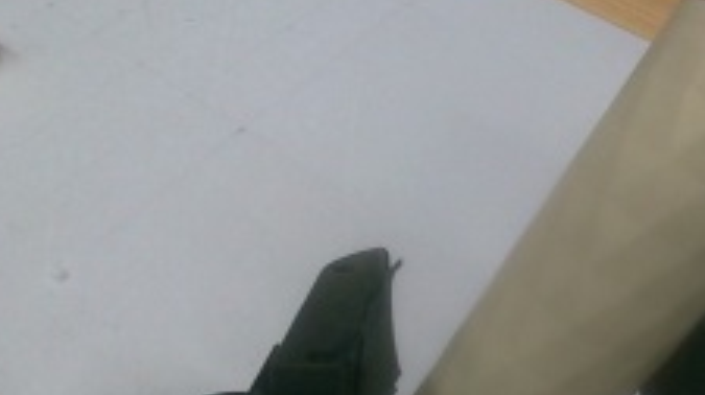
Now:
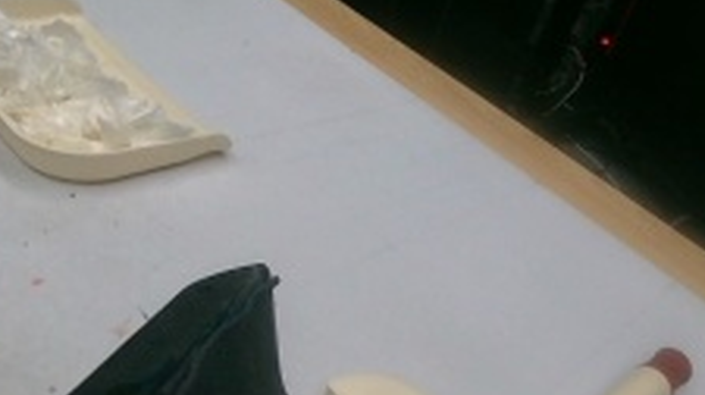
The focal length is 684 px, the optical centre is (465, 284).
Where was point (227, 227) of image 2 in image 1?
out of view
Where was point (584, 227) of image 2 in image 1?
[545, 9]
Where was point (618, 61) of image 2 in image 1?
out of view
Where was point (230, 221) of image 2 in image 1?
[3, 158]
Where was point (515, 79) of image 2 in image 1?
out of view
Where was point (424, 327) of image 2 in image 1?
[292, 251]
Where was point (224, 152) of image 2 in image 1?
out of view
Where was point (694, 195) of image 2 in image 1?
out of view
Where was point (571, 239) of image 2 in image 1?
[524, 37]
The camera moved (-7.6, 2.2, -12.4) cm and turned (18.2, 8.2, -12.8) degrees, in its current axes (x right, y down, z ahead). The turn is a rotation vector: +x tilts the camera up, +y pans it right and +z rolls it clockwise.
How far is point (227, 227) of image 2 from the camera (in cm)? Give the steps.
Match in image 1: out of view, so can't triangulate
Estimated depth ≈ 35.1 cm
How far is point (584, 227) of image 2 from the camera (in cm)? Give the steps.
Match in image 1: (545, 9)
Lens distortion: small
Without the rotation = (545, 9) rotated by (-18.2, -8.2, 12.8) degrees = (476, 252)
Parallax in x = 476 - 584 = -108 px
Pixels from centre = 476 - 465 = 11 px
Depth = (focal length · move right - pixels from centre · move ahead) / parallax = (684 · (-7.6) - 11 · (-12.4)) / (-108) = (-5198.4 - (-136.4)) / (-108) = -5062 / (-108) = 46.9 cm
